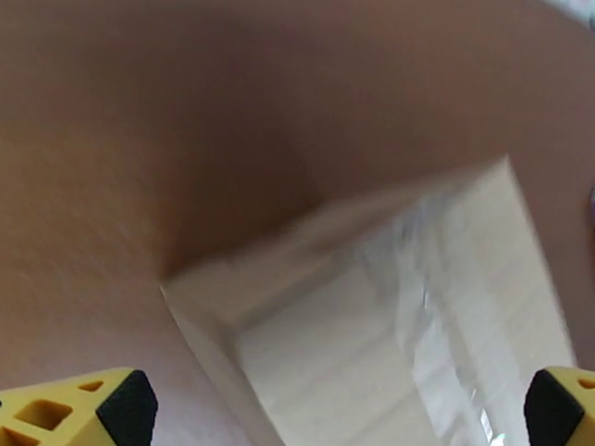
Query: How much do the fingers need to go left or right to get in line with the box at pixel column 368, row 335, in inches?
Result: right 0.2
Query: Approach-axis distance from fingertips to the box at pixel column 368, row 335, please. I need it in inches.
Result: 1.6
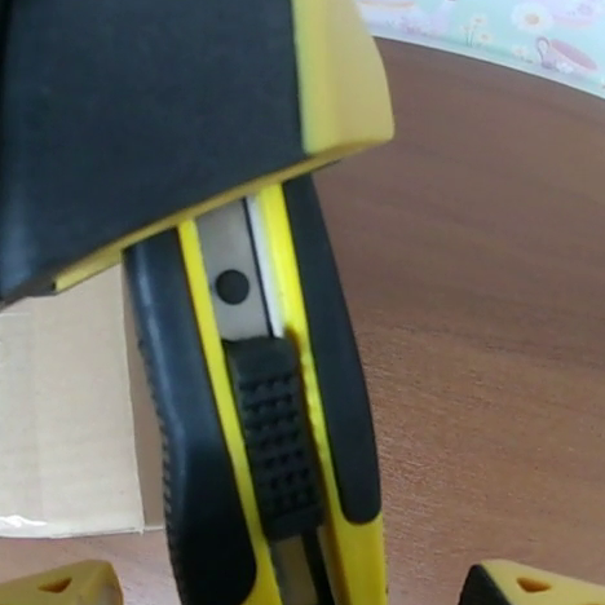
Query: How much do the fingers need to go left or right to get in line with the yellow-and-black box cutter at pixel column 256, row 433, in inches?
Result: left 0.4
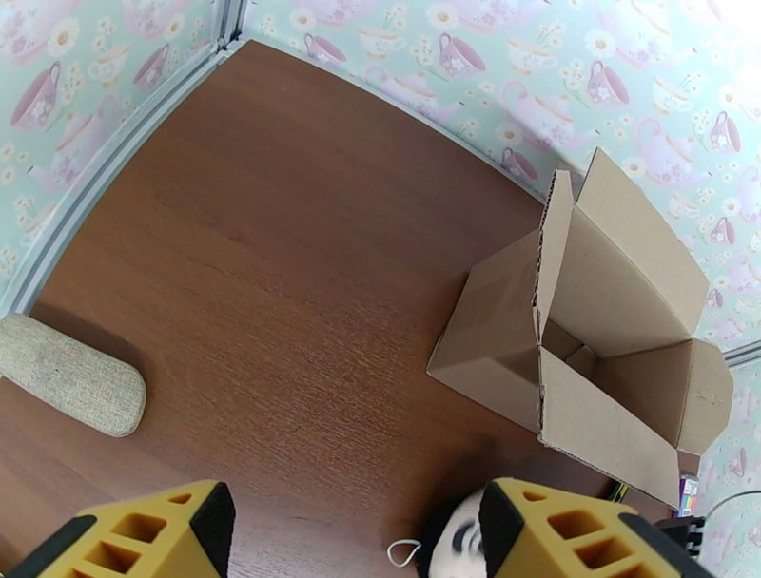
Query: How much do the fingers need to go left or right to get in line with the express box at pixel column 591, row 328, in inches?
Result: right 10.9
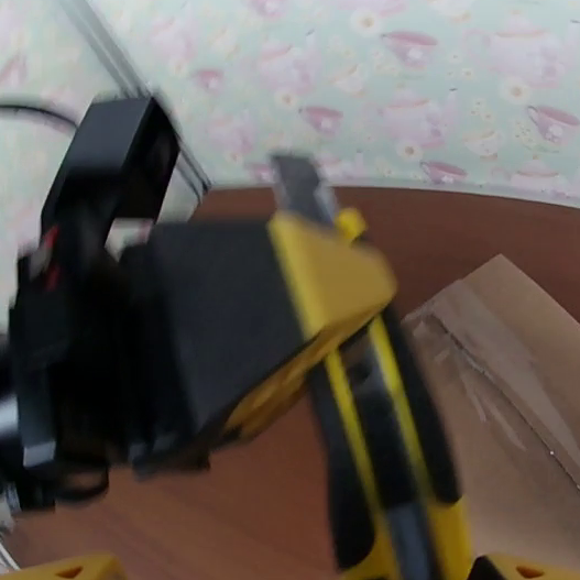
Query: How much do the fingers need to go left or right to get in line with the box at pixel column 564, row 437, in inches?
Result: right 5.1
